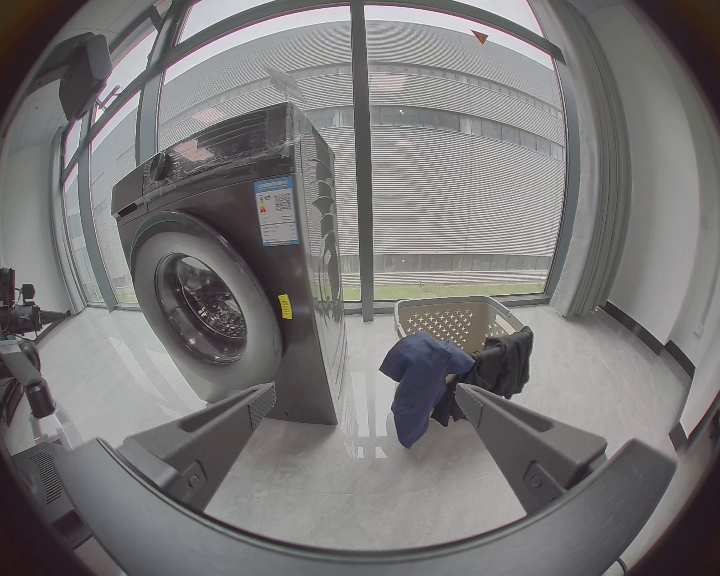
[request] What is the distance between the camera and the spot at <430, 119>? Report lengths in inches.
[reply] 31.7 in
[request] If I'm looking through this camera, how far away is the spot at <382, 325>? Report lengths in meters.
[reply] 1.107 m
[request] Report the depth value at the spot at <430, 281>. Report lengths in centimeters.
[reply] 120.8 cm
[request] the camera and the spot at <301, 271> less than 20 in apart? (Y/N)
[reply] Y
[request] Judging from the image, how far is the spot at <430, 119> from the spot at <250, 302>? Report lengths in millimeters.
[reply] 1190 mm
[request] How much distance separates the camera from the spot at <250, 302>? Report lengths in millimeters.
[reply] 323 mm
